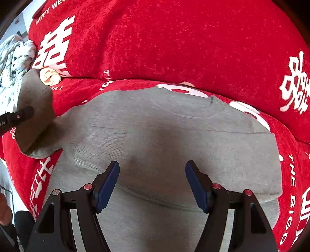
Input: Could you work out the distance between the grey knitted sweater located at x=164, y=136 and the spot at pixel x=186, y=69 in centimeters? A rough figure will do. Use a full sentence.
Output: A straight line from the grey knitted sweater located at x=164, y=136 to the spot at pixel x=186, y=69 would be 17 cm long.
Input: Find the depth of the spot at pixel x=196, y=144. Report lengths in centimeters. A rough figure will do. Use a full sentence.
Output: In camera coordinates, the spot at pixel x=196, y=144 has a depth of 18 cm.
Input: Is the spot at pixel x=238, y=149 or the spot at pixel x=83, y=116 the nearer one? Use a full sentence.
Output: In the depth comparison of the spot at pixel x=238, y=149 and the spot at pixel x=83, y=116, the closer one is the spot at pixel x=238, y=149.
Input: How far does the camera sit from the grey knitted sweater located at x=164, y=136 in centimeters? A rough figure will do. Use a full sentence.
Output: The z-distance from the camera to the grey knitted sweater located at x=164, y=136 is 19 cm.
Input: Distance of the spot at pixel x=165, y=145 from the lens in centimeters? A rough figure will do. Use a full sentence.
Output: Judging by eye, the spot at pixel x=165, y=145 is 18 cm from the camera.
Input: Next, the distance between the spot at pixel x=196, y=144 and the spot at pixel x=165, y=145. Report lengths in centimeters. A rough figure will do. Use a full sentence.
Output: A straight line from the spot at pixel x=196, y=144 to the spot at pixel x=165, y=145 would be 5 cm long.
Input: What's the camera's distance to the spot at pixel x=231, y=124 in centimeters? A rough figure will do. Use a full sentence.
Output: Seen from the camera, the spot at pixel x=231, y=124 lies at a depth of 20 cm.
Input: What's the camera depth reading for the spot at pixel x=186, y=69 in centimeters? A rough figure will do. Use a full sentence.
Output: The spot at pixel x=186, y=69 sits 24 cm from the camera.
